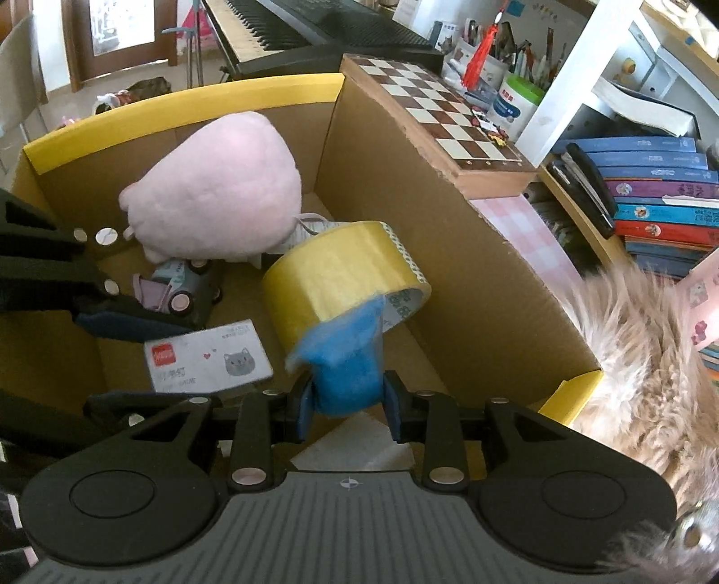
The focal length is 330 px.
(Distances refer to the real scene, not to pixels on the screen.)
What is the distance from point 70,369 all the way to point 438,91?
19.25 inches

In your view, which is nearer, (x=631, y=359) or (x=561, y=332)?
(x=561, y=332)

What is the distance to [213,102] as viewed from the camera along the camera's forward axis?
0.158 meters

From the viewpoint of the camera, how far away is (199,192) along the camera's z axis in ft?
0.443

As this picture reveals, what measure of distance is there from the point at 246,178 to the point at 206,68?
2310mm

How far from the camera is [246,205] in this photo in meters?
0.143

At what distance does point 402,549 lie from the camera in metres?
0.039

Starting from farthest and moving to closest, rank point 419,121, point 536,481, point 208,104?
point 419,121 > point 208,104 > point 536,481

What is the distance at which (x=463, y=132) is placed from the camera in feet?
1.077

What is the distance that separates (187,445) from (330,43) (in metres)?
0.575

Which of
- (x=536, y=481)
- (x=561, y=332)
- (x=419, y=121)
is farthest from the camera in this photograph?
(x=419, y=121)

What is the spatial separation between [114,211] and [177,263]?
69mm

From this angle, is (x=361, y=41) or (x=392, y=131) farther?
(x=361, y=41)

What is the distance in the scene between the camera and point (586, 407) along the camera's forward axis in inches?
7.36

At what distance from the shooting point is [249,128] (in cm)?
13.8

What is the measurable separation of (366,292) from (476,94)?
47.7cm

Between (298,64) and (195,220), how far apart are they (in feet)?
1.284

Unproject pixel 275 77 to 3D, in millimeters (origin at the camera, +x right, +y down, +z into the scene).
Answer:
(-42, -133, 167)

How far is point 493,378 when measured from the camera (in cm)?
17.0

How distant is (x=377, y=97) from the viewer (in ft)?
1.154

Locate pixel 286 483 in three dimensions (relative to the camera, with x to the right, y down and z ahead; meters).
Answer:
(-0.011, 0.033, 0.054)

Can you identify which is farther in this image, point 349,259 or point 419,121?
point 419,121

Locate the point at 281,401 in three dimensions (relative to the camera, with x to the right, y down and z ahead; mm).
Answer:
(-20, 31, 98)
